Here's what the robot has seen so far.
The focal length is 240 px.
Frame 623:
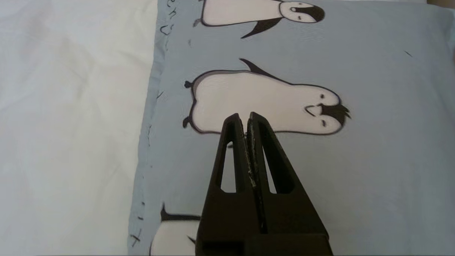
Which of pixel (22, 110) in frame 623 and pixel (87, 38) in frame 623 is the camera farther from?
pixel (87, 38) in frame 623

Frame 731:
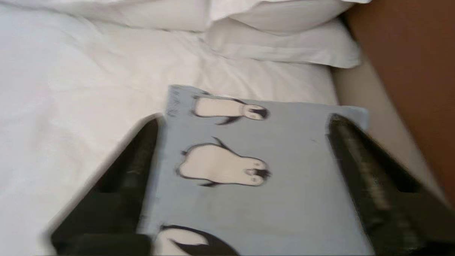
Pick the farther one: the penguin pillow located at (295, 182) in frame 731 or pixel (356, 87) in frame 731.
pixel (356, 87) in frame 731

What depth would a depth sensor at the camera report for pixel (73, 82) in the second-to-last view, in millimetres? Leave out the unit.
351

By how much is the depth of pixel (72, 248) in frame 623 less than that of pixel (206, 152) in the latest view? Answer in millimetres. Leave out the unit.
76

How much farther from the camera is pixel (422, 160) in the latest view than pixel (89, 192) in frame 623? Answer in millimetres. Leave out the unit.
111

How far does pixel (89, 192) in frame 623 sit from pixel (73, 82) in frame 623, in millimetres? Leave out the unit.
167

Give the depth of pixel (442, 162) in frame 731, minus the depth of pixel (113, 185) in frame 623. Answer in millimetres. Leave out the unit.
66

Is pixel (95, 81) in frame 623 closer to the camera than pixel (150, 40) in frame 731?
yes

